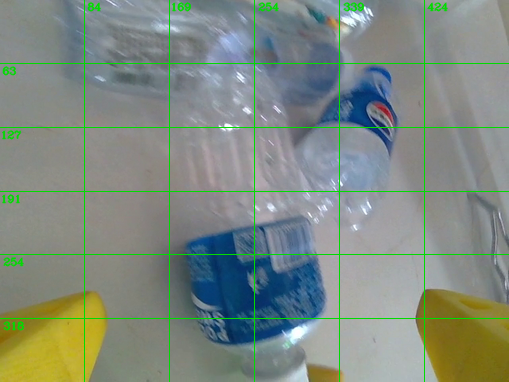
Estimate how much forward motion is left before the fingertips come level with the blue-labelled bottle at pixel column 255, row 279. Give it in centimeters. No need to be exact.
Looks like 3 cm.

